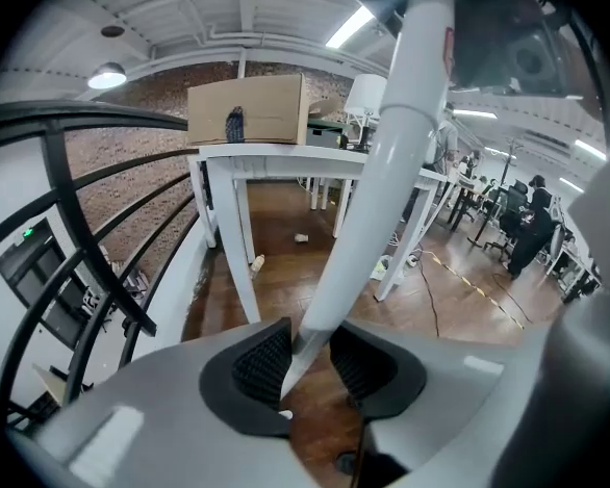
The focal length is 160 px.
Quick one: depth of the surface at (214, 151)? about 254 millimeters
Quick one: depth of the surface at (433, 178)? about 451 millimeters
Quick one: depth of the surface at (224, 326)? about 698 millimeters
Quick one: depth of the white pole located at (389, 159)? about 64 millimeters
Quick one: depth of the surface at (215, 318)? about 722 millimeters
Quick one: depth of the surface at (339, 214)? about 1350 millimeters
